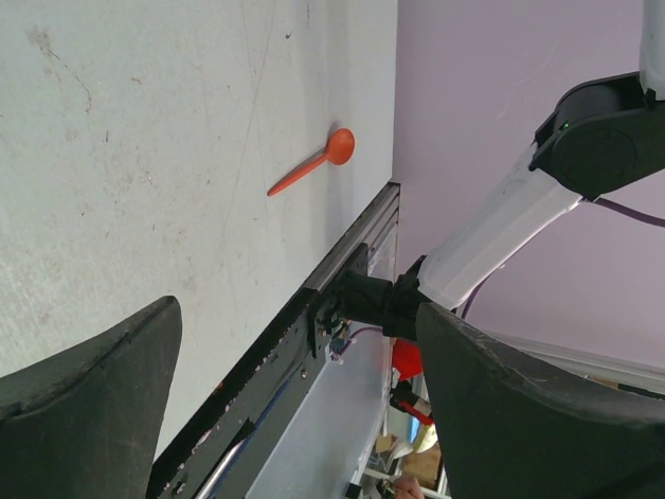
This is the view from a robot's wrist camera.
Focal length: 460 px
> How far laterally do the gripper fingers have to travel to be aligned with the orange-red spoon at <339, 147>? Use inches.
Approximately 1.7 in to the right.
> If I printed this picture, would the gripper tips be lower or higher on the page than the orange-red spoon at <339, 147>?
The gripper tips are lower in the picture.
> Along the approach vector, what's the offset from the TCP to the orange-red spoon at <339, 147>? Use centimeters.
33.8 cm ahead.
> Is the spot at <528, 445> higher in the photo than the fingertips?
No.
